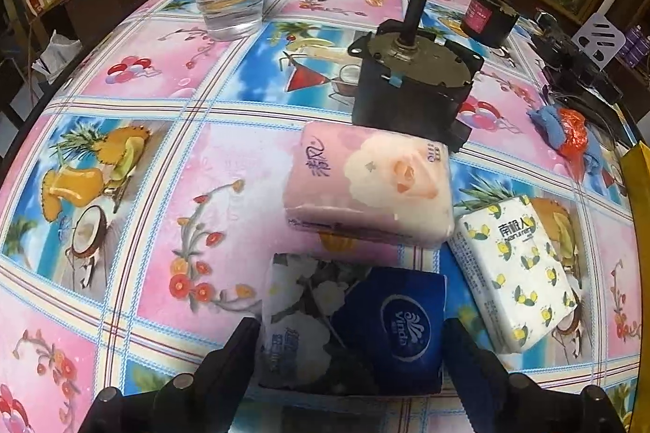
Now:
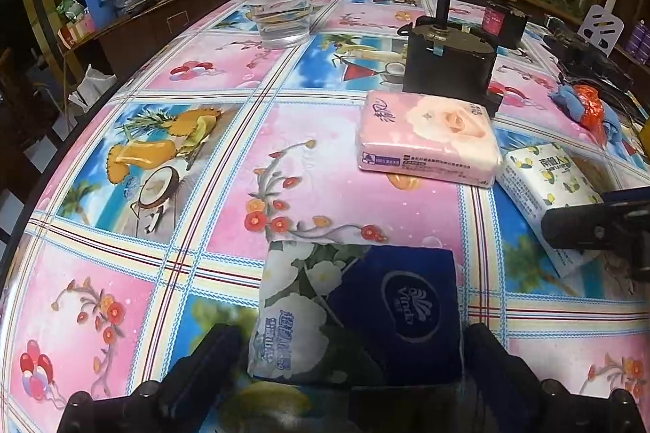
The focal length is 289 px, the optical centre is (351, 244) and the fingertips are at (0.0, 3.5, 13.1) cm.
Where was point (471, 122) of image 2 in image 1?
[424, 174]
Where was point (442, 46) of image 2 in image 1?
[401, 75]
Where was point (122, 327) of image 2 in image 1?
[76, 384]
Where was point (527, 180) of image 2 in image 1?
[479, 254]
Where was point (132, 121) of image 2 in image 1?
[65, 139]
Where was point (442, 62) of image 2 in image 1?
[399, 93]
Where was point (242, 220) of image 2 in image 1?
[167, 284]
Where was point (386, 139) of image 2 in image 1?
[316, 201]
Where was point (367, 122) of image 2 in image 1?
[296, 175]
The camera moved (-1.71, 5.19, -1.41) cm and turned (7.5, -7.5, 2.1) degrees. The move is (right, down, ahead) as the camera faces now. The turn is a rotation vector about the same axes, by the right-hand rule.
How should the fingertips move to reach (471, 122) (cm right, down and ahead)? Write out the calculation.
Same point in image 1: (424, 174)
Lens distortion: too large to triangulate
Depth by eye ~ 14.5 cm
Right of the camera ~ 6.9 cm
Down from the camera ~ -7.0 cm
Offset = (right, down, depth) - fingertips = (6.9, -7.0, 14.5) - (0.0, 3.5, 13.1) = (6.9, -10.5, 1.4) cm
Between the fingers? no
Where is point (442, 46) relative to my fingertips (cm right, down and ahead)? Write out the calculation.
Same point in image 1: (401, 75)
Lens distortion: too large to triangulate
Depth by eye ~ 13.2 cm
Right of the camera ~ 5.3 cm
Down from the camera ~ -11.4 cm
Offset = (right, down, depth) - fingertips = (5.3, -11.4, 13.2) - (0.0, 3.5, 13.1) = (5.3, -14.9, 0.1) cm
Between the fingers? no
